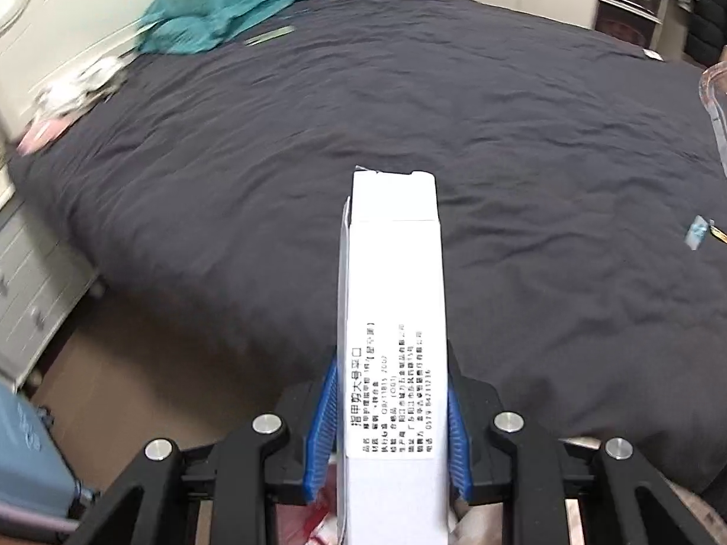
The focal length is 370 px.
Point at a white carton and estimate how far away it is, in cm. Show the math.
Pixel: (392, 316)
Edges: (339, 370), (446, 370)
Span in the image = 446 - 339 = 107 px
Actual span ≈ 3.0 cm
Depth = focal length · actual span / span in the image = 370 · 3.0 / 107 = 10.4 cm
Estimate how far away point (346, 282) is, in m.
0.115
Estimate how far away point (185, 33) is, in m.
0.854
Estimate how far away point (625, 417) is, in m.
0.212
